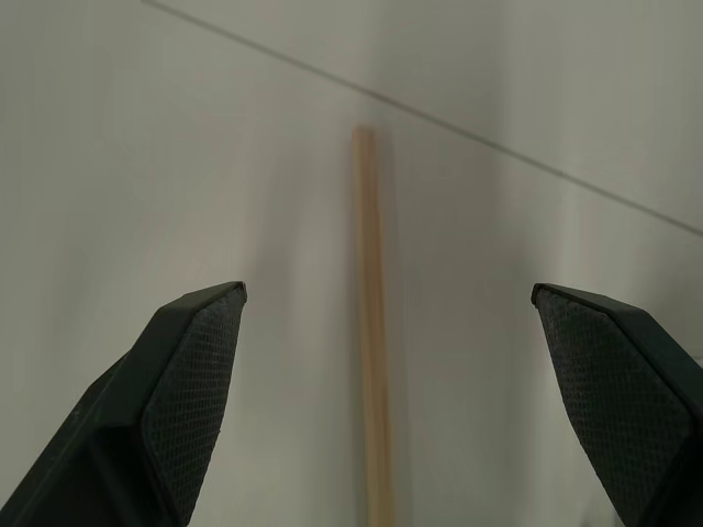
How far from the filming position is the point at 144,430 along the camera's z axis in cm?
5.8

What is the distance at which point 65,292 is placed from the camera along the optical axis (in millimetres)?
124

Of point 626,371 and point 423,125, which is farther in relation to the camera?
point 423,125

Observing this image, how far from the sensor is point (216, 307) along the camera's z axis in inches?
3.35

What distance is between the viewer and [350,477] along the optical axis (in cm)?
13.1

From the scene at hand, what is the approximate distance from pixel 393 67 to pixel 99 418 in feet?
0.487

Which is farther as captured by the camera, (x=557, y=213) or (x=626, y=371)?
(x=557, y=213)

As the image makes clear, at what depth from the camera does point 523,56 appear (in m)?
0.172

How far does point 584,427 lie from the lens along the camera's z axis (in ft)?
0.261

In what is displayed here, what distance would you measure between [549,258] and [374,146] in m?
0.077

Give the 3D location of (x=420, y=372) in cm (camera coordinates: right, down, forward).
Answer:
(2.2, 3.4, 14.0)

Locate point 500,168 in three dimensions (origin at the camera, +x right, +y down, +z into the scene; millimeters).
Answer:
(57, -37, 163)

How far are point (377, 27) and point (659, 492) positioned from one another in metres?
0.162

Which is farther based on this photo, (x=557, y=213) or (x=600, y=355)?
(x=557, y=213)

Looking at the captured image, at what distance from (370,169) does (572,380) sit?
9.5 cm

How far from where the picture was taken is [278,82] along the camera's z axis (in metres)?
0.150

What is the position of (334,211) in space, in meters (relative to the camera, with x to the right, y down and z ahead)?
(-0.005, -0.019, 0.146)

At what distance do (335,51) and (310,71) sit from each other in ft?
0.043

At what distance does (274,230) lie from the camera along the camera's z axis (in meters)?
0.140

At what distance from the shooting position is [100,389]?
62 mm
